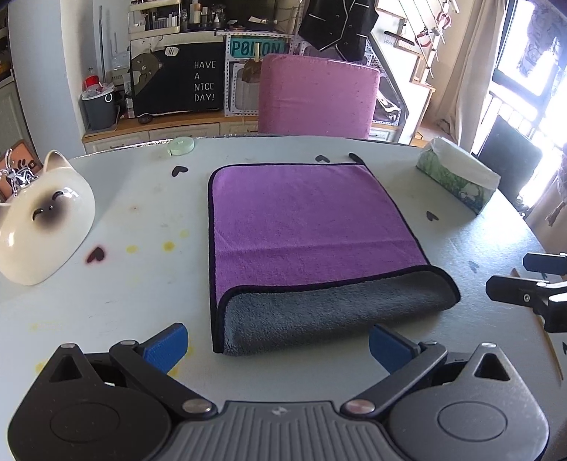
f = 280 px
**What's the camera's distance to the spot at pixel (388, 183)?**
The camera is 19.2 inches from the spot at pixel (388, 183).

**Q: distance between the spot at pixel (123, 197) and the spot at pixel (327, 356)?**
roughly 14.3 inches

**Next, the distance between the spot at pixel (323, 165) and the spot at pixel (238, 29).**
roughly 61.2 inches

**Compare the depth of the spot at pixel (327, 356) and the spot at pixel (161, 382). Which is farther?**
The spot at pixel (327, 356) lies farther out.

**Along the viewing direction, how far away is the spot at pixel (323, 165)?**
Around 19.0 inches.

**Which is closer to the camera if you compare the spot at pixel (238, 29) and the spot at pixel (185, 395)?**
The spot at pixel (185, 395), I think.

